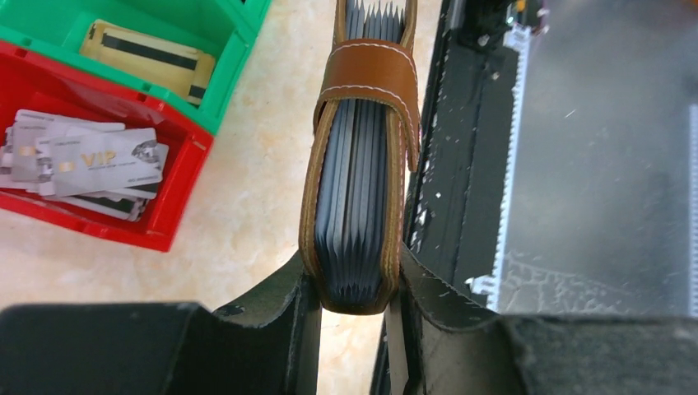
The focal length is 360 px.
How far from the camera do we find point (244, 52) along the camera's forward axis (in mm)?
371

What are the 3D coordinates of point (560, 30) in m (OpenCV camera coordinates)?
(0.323, -0.264, 0.554)

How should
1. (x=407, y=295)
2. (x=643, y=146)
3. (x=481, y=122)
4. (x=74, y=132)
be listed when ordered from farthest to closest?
(x=643, y=146)
(x=481, y=122)
(x=74, y=132)
(x=407, y=295)

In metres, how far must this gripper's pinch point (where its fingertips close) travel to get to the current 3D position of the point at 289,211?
0.252

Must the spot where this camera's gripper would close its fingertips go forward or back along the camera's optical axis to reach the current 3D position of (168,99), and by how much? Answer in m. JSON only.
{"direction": "forward", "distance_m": 0.152}

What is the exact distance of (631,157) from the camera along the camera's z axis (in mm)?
549

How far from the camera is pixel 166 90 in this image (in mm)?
299

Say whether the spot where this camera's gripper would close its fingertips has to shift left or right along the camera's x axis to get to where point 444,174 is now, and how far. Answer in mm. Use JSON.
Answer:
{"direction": "right", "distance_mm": 114}

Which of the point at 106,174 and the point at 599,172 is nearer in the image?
the point at 106,174

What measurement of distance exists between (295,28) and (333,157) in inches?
15.48

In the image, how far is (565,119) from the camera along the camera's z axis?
20.64 inches

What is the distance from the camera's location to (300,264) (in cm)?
10.8

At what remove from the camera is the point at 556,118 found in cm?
51.9

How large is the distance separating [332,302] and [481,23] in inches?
20.30

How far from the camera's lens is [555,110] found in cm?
52.1

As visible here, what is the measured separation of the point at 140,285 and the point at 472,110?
441mm

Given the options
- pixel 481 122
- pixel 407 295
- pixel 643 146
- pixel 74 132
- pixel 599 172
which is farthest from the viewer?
pixel 643 146

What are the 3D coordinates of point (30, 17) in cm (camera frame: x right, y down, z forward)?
(-27.7, -15.3, 30.1)

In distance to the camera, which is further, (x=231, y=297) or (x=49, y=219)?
(x=231, y=297)

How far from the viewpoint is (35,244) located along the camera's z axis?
0.319m

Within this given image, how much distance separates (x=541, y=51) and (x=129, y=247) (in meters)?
0.601

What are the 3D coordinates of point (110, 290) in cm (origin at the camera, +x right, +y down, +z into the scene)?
(-22.9, 8.7, 33.0)

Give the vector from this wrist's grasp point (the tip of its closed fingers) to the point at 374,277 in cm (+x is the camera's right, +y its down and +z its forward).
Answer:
(0.5, 0.2, -5.3)

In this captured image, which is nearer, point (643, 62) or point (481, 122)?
point (481, 122)

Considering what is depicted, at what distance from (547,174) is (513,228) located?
0.102 meters

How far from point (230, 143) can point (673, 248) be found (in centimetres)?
66.2

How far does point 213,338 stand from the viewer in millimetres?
38
